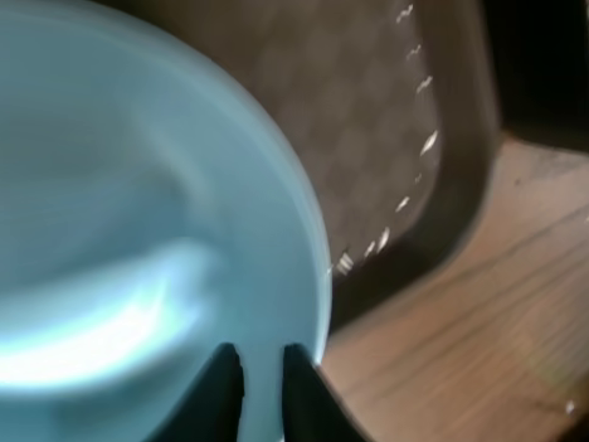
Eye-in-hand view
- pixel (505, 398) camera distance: 21.0 cm
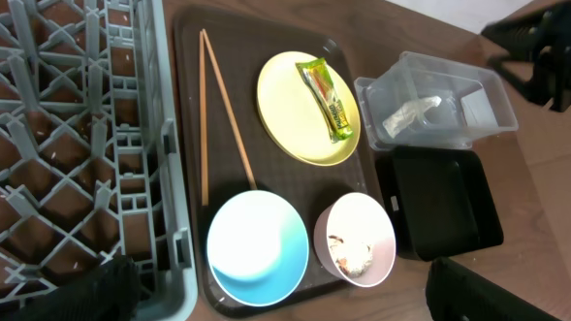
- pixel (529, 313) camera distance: 6.2 cm
